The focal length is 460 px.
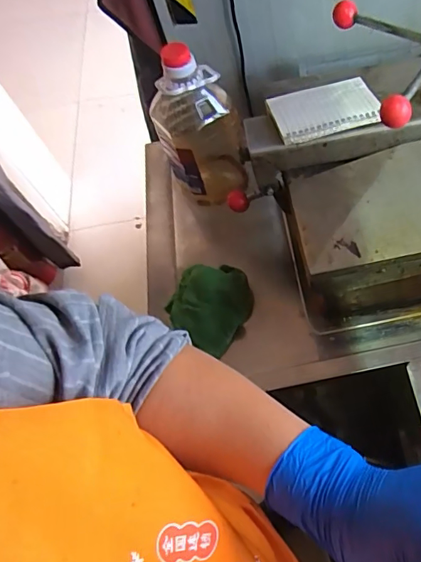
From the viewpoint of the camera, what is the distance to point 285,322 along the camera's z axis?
28.16 inches

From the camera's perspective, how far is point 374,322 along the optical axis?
0.669 m

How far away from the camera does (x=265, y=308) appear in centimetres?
75.2

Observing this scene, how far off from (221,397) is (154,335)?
0.230 ft

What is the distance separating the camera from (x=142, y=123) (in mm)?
2608

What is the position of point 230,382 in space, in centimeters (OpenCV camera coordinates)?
(2.2, 7.7, 34.5)

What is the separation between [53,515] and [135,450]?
67 mm

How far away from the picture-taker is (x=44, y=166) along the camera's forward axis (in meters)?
2.336

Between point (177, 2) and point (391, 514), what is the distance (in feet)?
2.976

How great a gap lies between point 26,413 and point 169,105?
701 millimetres

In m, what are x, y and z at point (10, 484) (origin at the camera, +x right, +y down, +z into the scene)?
(-0.077, 0.086, 0.219)

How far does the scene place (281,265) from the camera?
2.608ft

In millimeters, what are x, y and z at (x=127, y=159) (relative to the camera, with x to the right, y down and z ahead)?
(-377, -648, 2692)

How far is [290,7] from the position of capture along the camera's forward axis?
102.3cm

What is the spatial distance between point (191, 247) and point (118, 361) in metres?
0.524

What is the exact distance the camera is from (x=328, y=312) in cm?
68.5

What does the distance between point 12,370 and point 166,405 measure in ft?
0.328

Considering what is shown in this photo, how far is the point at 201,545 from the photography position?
0.289 metres
